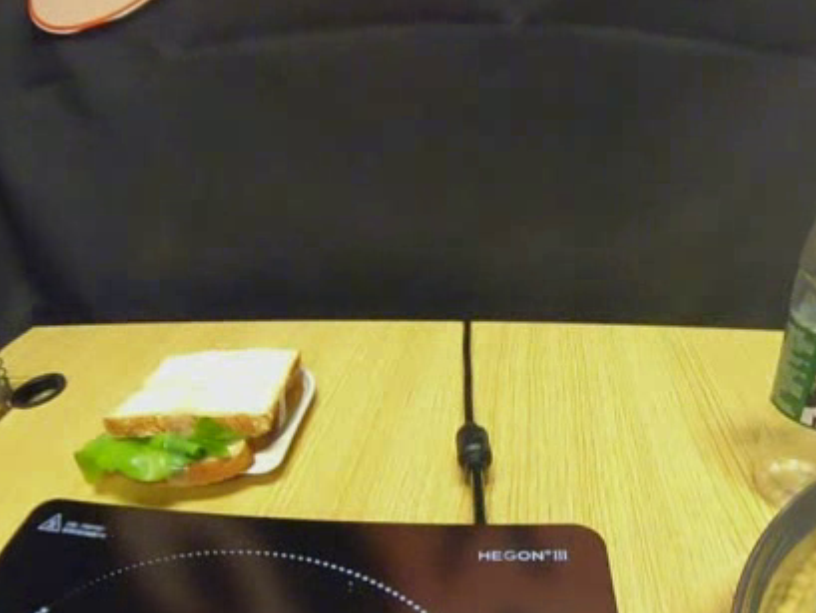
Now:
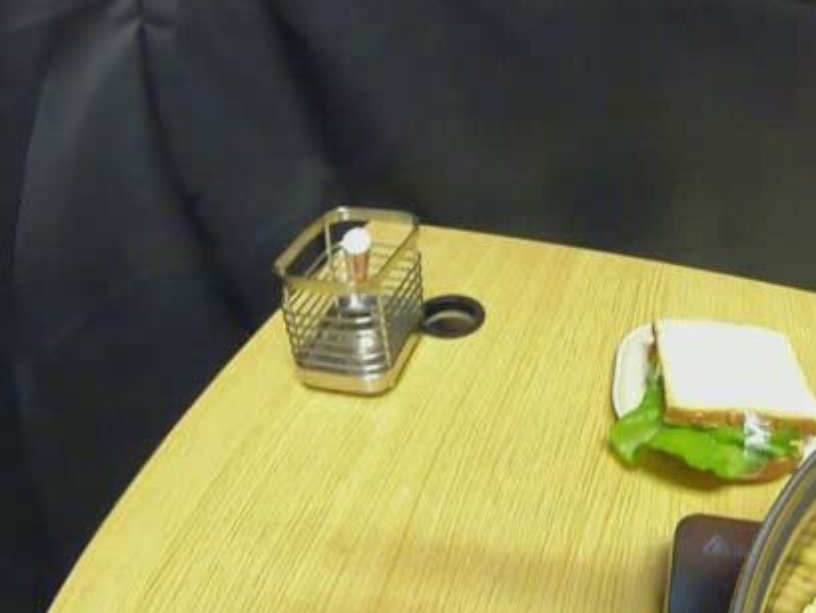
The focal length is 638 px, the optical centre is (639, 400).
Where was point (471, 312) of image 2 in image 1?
[58, 386]
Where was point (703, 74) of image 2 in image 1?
[257, 126]
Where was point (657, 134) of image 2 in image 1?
[233, 194]
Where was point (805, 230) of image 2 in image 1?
[386, 258]
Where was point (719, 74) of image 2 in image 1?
[269, 122]
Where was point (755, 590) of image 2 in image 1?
moved
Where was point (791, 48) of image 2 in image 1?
[323, 77]
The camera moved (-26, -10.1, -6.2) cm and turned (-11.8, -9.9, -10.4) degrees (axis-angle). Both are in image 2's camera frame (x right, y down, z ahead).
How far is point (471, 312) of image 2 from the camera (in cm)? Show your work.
Same point in image 1: (58, 386)
Lens distortion: too large to triangulate
Estimated depth ≈ 48.2 cm
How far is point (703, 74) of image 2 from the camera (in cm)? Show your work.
Same point in image 1: (257, 126)
Lens distortion: too large to triangulate
Estimated depth ≈ 48.8 cm
